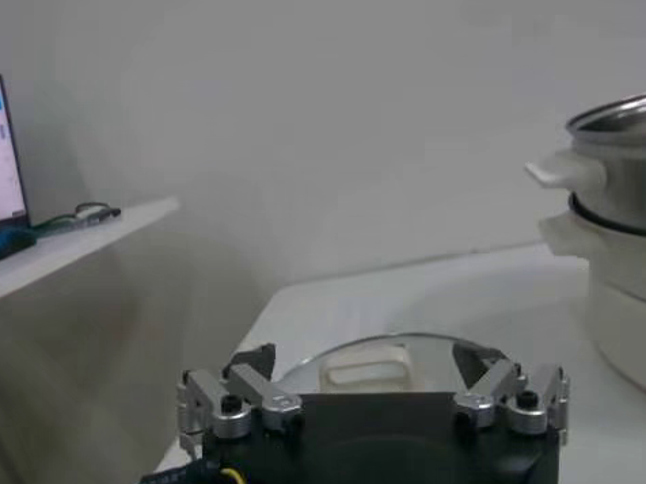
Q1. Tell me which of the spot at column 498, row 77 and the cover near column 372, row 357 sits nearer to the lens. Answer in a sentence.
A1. Comparing how far the spot at column 498, row 77 and the cover near column 372, row 357 are from the camera, the nearer is the cover near column 372, row 357.

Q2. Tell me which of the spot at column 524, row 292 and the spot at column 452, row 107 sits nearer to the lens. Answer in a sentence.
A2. Comparing how far the spot at column 524, row 292 and the spot at column 452, row 107 are from the camera, the nearer is the spot at column 524, row 292.

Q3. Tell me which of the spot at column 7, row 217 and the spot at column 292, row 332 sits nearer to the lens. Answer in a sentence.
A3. Comparing how far the spot at column 7, row 217 and the spot at column 292, row 332 are from the camera, the nearer is the spot at column 292, row 332.

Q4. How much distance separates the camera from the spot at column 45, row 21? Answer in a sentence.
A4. The range from the camera to the spot at column 45, row 21 is 754 millimetres.

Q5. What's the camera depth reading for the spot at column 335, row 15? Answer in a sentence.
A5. From the viewpoint of this photo, the spot at column 335, row 15 is 665 millimetres away.

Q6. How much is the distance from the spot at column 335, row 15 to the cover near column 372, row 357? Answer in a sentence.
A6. Measured point to point, the spot at column 335, row 15 and the cover near column 372, row 357 are 517 millimetres apart.

